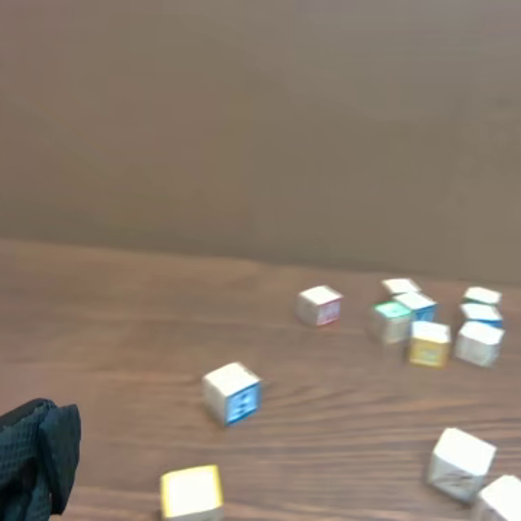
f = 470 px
If x increases rightward in the image, is the image x of the white cube seen at 504,492 minus the image x of the small cube seen at 193,494 positive or negative?
=> positive
Horizontally in the camera view, the space between the white cube seen at 504,492 and the small cube seen at 193,494 lies on which side of the small cube seen at 193,494, left or right?
=> right
